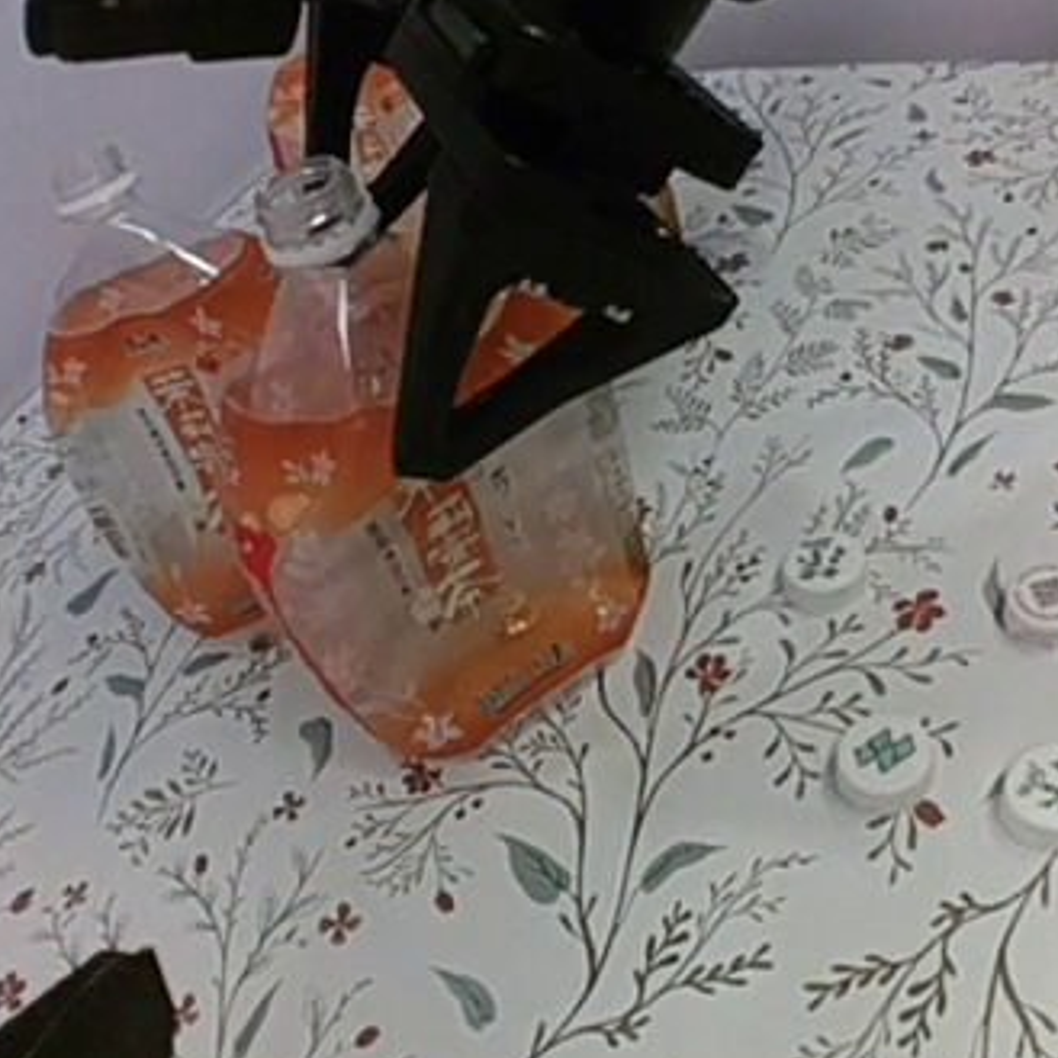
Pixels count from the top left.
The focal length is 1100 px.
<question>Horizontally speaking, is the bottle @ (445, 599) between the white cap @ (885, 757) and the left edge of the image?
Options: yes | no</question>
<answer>yes</answer>
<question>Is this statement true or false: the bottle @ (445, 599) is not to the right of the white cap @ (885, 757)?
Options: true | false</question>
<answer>true</answer>
